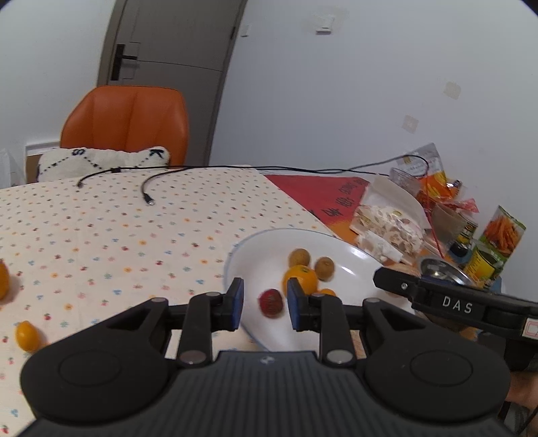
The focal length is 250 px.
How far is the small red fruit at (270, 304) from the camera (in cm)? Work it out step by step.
Actual size ≈ 2.7 cm
Endpoints: (267, 289), (274, 317)
Size in pixels = √((274 − 267)² + (317 − 289)²) = 29 px
Depth = focal length × actual size ÷ size in pixels = 250 × 2.7 ÷ 29 = 23.3 cm
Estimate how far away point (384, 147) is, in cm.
79.9
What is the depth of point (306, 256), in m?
0.29
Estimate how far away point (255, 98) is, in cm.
133.5
